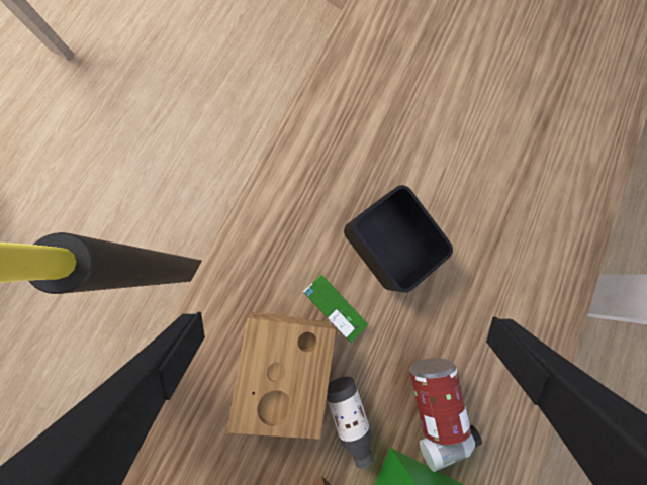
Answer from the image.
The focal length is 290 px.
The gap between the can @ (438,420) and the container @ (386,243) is 5.1 in.
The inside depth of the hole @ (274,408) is 0.5 in.
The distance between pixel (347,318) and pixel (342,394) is 4.5 in.
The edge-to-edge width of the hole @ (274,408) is 1.9 in.
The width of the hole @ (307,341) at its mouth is 1.1 in.
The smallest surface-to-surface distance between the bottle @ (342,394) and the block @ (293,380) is 0.3 in.
